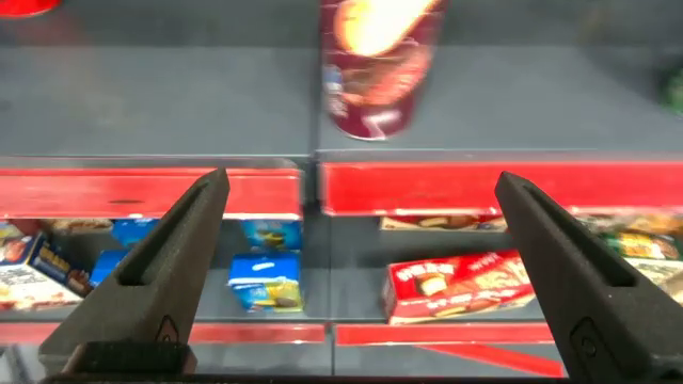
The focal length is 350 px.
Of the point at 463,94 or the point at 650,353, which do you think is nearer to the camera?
the point at 650,353

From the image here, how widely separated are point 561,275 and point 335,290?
462 millimetres

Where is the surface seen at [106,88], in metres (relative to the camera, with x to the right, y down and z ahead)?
(-0.196, -0.087, 0.290)

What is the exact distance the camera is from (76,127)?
265 mm

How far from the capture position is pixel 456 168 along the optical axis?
247 millimetres

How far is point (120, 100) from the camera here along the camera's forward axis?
28.1 cm

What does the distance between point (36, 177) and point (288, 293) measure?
0.30m

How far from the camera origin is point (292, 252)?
0.47m

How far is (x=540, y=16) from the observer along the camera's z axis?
34.0 centimetres

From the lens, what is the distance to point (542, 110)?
26.8 centimetres

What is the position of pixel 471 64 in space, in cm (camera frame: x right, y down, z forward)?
(11.4, -10.9, 30.0)

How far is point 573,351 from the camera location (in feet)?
0.27

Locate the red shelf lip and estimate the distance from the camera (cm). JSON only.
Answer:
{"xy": [428, 187], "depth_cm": 25.1}

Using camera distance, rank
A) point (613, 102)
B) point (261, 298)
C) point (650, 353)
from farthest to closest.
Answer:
point (261, 298) → point (613, 102) → point (650, 353)

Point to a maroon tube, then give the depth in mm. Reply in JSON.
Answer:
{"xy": [372, 64], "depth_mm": 204}

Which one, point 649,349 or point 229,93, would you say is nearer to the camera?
point 649,349

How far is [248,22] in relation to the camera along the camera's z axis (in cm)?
34.0

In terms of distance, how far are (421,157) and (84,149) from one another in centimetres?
24.2

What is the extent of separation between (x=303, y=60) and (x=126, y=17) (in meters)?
0.20
